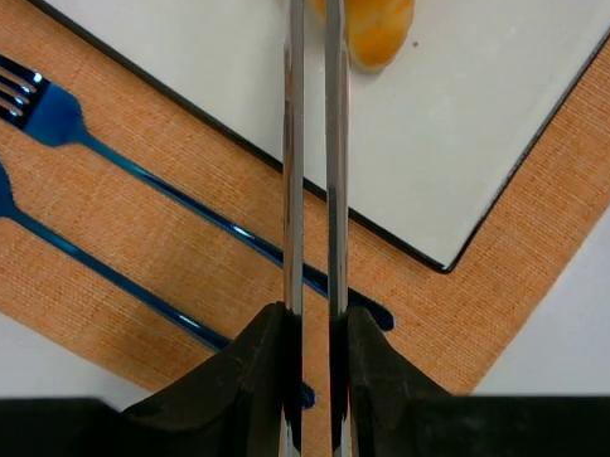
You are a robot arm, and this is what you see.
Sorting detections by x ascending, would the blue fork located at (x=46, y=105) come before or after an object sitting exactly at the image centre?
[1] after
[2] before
[2]

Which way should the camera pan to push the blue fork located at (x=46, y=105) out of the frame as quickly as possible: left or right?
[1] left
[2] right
[2]

